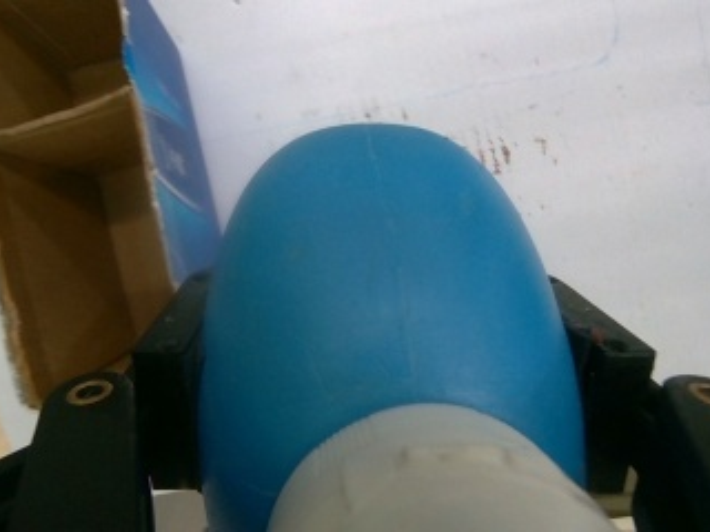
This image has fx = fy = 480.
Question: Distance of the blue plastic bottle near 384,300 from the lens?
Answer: 7.1 centimetres.

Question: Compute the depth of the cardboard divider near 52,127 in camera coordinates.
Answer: 25.2 centimetres.

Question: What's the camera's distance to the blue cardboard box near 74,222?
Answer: 34.2 centimetres.

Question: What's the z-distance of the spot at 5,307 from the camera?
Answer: 24.9 centimetres.

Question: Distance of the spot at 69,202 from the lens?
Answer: 34.1 centimetres.

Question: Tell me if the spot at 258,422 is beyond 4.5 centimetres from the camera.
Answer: Yes.

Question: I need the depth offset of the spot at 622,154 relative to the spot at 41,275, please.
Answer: 15.4 centimetres.

